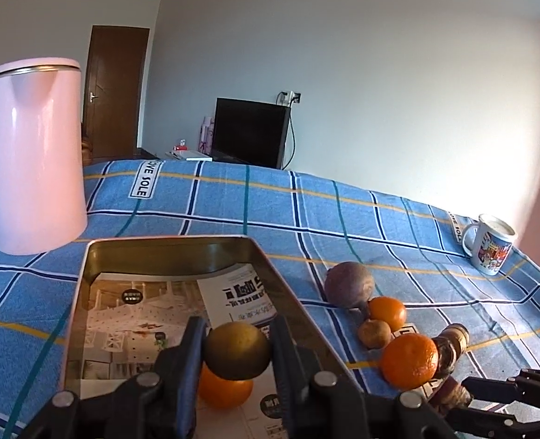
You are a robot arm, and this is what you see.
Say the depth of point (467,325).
~272 millimetres.

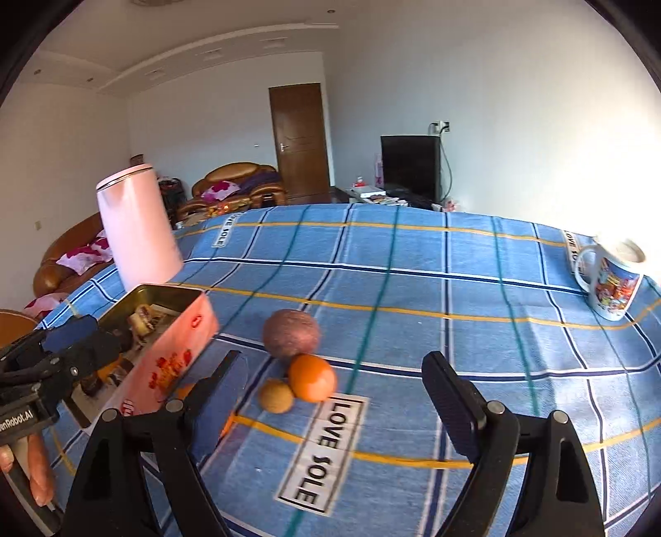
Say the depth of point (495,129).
~943 millimetres.

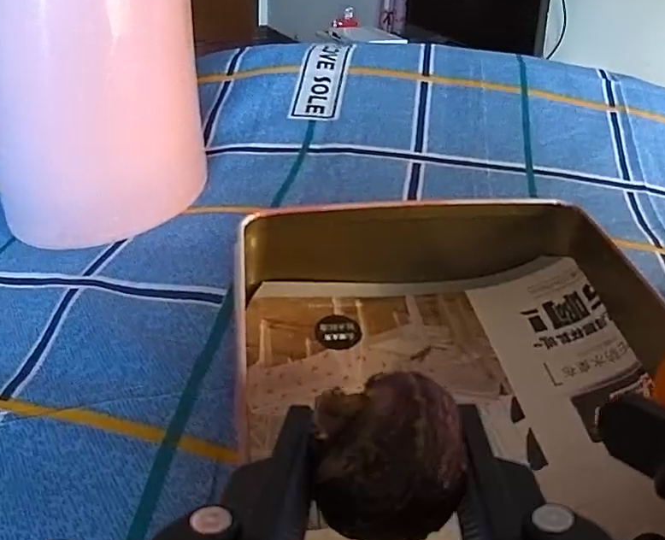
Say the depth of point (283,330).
~212 millimetres.

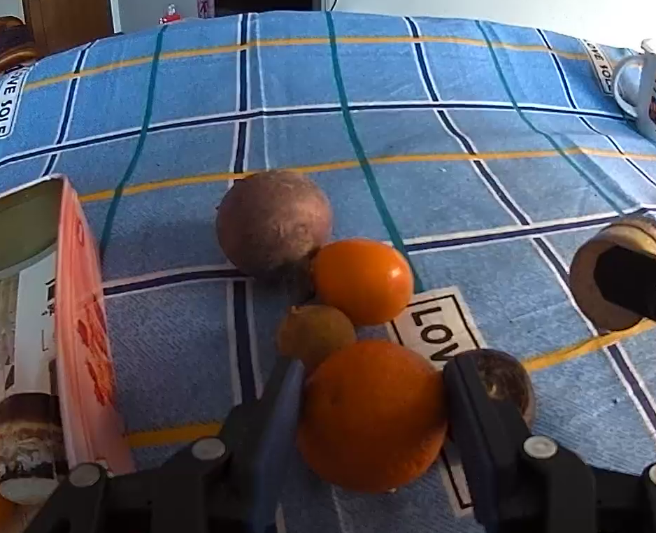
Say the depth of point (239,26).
~334 millimetres.

